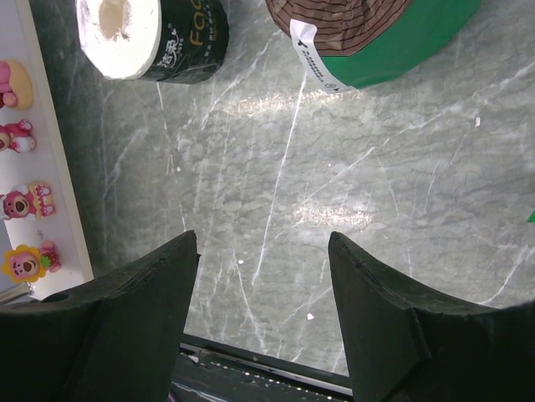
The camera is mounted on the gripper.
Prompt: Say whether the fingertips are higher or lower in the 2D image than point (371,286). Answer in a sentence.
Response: The fingertips are higher in the 2D image.

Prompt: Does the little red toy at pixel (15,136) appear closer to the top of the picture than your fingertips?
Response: Yes.

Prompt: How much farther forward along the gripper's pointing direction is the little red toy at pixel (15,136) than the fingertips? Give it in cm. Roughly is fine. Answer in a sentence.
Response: To be level with the little red toy at pixel (15,136), the gripper must still advance 25 cm.

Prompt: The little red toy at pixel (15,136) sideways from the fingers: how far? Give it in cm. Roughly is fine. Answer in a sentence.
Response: Centering the tool tip on the little red toy at pixel (15,136) calls for a sideways translation of 34 cm to the left.

